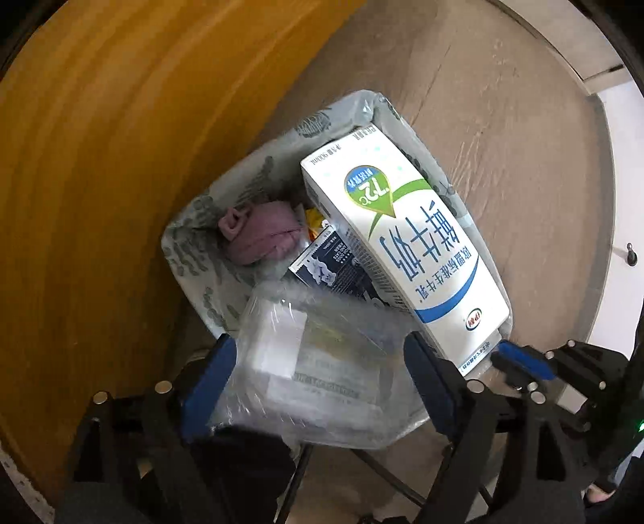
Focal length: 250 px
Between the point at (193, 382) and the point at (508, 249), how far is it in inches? Approximately 11.0 in.
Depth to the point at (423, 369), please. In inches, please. Looks like 3.7 in.
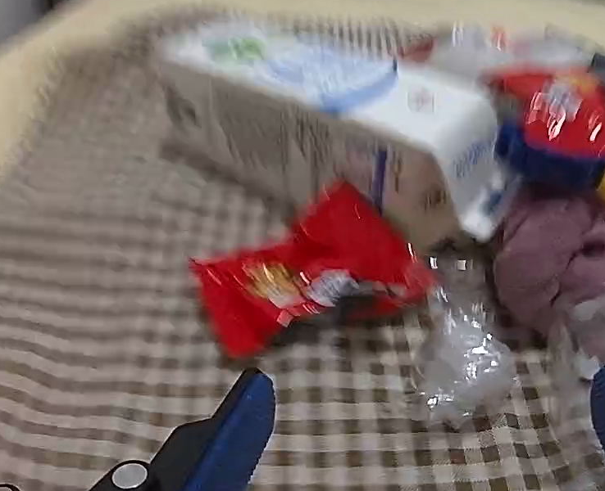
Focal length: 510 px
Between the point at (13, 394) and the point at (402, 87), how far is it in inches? Approximately 9.4 in.
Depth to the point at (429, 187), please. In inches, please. Looks like 8.8 in.
